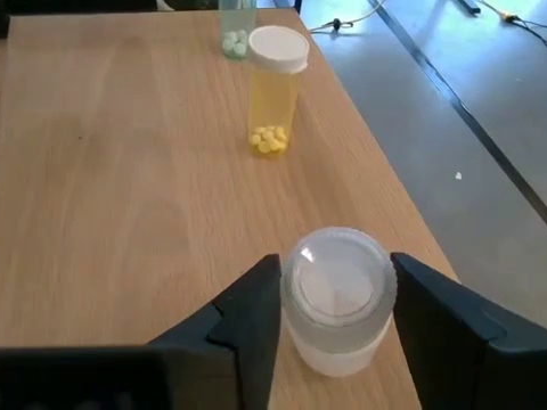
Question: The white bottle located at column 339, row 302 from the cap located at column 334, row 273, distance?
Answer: 0.3 in

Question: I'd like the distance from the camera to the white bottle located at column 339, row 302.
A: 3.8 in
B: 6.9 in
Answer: A

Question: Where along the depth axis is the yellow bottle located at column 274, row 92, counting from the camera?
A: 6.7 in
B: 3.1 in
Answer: A

